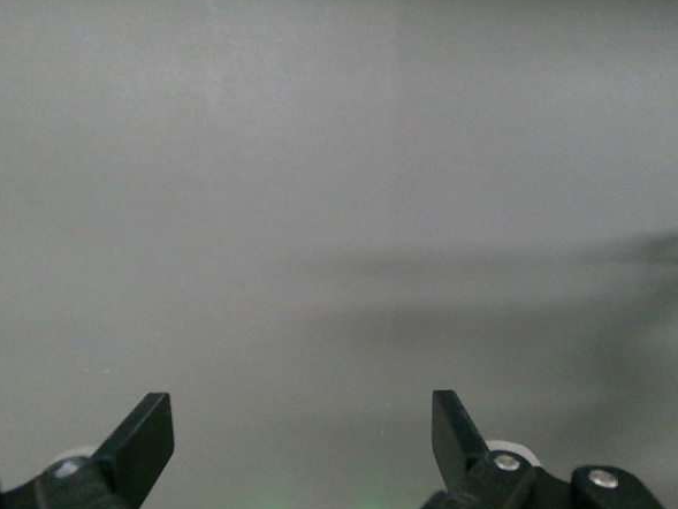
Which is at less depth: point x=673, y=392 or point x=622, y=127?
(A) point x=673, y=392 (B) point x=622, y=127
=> B
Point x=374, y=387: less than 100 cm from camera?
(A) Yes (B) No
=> A
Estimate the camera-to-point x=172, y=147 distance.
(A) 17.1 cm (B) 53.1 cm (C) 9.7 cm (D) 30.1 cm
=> B
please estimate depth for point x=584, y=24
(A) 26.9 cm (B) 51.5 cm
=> B
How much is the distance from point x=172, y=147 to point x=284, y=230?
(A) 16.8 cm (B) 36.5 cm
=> A
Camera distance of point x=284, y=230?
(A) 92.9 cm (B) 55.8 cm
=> B
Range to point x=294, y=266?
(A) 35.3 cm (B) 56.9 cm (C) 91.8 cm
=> B
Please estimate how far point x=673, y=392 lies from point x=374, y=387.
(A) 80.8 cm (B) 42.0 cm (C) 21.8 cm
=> B
